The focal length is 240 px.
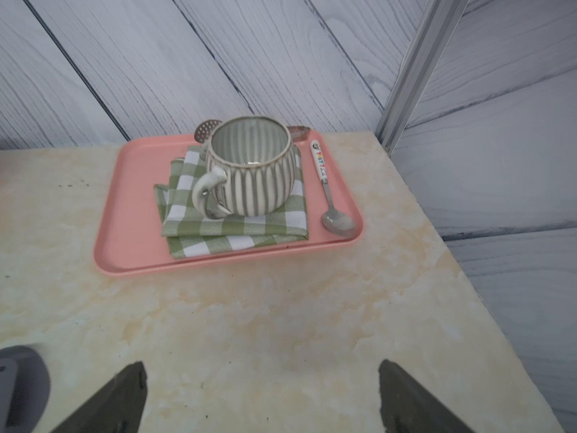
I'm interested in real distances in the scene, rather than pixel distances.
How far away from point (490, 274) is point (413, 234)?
0.10 meters

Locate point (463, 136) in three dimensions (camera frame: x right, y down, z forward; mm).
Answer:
(230, -97, 356)

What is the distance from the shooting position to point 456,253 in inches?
13.80

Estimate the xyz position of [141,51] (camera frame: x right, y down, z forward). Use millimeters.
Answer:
(-194, -201, 310)

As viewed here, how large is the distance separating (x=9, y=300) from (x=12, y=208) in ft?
0.41

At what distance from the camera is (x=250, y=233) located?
26.1cm

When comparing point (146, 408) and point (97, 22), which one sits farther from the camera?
point (97, 22)

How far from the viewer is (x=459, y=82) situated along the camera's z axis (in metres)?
0.35

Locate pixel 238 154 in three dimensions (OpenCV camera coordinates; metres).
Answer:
(-0.057, -0.064, 0.270)

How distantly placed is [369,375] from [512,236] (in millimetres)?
230

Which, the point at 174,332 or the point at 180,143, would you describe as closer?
the point at 174,332

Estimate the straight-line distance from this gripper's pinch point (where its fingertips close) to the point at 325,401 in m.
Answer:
0.14

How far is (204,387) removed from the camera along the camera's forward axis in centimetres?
18.9

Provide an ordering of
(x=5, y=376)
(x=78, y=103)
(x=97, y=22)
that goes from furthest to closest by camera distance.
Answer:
(x=78, y=103), (x=97, y=22), (x=5, y=376)

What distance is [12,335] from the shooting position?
0.615 ft

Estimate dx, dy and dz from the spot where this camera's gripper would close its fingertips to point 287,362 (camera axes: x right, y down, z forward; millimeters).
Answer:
(8, 65, 119)

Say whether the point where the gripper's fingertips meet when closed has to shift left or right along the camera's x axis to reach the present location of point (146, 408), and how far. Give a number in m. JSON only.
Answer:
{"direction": "left", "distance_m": 0.103}

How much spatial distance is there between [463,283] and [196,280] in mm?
291

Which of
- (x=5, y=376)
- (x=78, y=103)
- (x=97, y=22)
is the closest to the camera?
(x=5, y=376)

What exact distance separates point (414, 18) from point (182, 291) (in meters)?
0.41

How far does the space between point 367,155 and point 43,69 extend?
0.48m

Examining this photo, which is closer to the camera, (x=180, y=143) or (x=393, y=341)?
(x=393, y=341)

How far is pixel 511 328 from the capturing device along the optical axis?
285 mm

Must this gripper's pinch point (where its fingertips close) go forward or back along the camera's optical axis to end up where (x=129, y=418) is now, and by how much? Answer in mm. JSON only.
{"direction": "back", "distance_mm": 19}

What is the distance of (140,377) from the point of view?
8.0 centimetres

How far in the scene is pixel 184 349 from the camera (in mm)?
203

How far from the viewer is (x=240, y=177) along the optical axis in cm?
22.4
